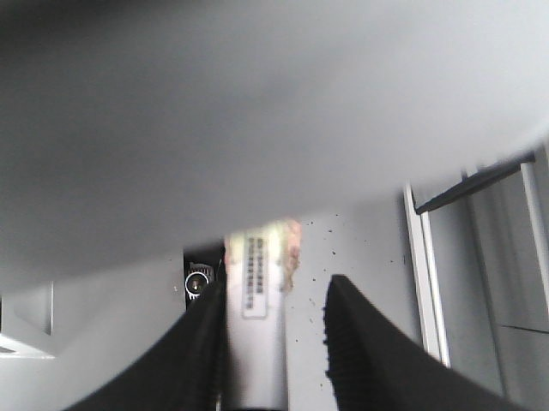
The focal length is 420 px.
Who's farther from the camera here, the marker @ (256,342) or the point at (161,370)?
The marker @ (256,342)

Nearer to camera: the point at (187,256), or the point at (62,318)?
The point at (62,318)

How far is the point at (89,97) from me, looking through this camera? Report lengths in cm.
5.4 cm

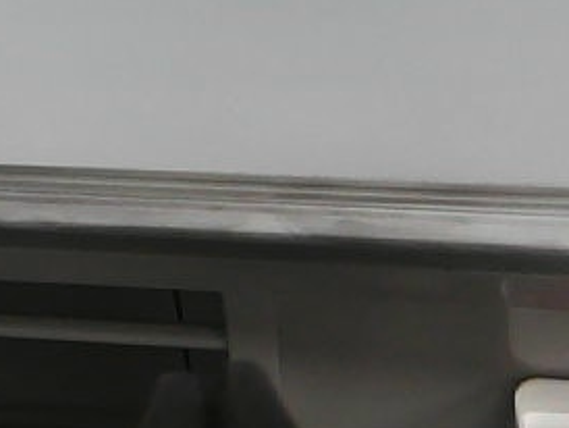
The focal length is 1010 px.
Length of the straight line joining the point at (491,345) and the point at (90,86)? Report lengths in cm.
19.0 cm

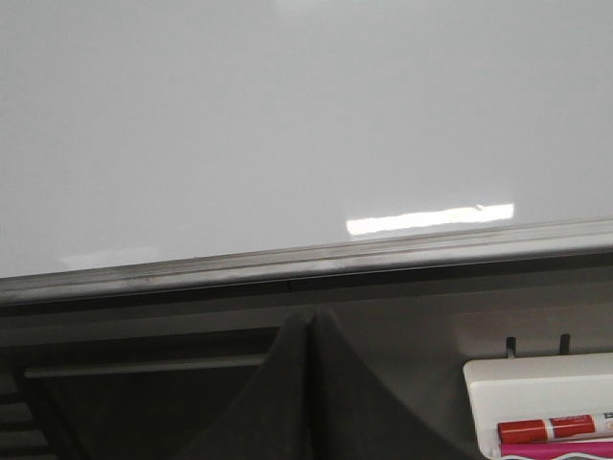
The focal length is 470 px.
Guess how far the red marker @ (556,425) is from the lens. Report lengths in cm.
33.4 cm

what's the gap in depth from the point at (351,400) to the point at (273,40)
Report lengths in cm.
25.0 cm

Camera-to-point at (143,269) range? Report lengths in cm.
33.8 cm

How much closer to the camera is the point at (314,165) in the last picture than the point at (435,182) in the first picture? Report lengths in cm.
24.0 cm

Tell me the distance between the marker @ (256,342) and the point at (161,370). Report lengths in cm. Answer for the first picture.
2.7 cm

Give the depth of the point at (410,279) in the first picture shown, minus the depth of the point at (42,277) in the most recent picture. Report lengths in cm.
70.1 cm

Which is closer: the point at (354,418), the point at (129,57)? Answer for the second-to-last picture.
The point at (129,57)

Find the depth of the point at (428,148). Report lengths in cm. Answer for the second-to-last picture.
28.7 cm

